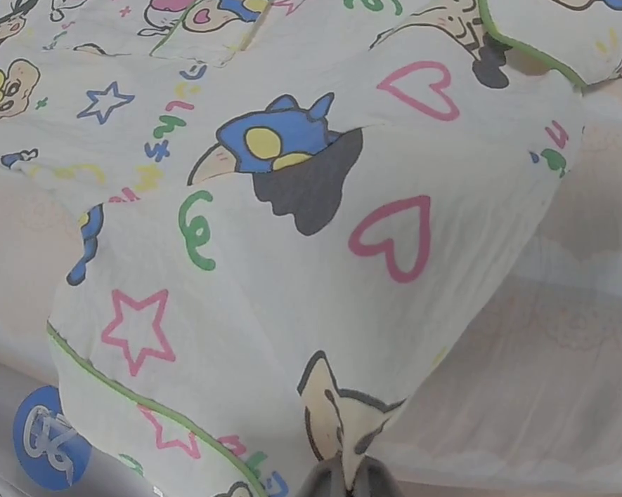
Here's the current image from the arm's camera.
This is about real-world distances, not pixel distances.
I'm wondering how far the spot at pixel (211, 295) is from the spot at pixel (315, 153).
~5.1 cm
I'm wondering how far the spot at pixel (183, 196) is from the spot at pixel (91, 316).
~4.6 cm
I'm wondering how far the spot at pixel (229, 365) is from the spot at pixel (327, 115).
~7.9 cm
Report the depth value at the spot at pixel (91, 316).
The spot at pixel (91, 316) sits about 10.1 cm away.
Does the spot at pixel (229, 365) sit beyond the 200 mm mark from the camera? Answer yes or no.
No.
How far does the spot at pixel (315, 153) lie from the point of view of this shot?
10.6 cm.
